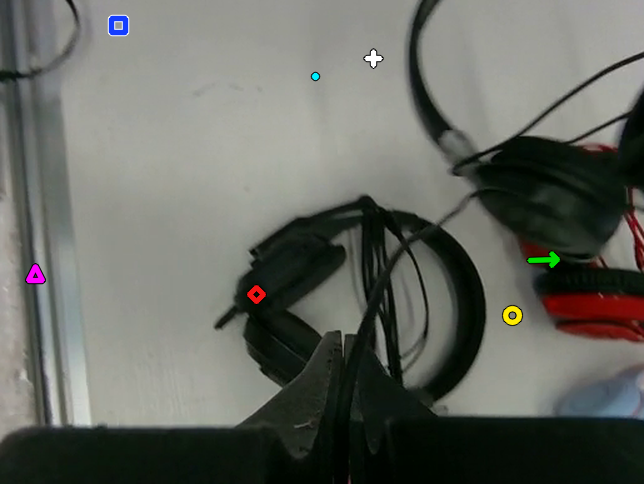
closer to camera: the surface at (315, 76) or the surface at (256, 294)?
The surface at (256, 294)
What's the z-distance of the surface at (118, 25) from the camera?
44.8 cm
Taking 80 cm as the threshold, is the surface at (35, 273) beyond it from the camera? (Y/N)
N
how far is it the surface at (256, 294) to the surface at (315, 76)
21.7 cm
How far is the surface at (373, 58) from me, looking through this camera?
46.2 cm
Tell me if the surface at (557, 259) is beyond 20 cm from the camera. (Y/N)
Y
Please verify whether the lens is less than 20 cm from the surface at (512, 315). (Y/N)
N
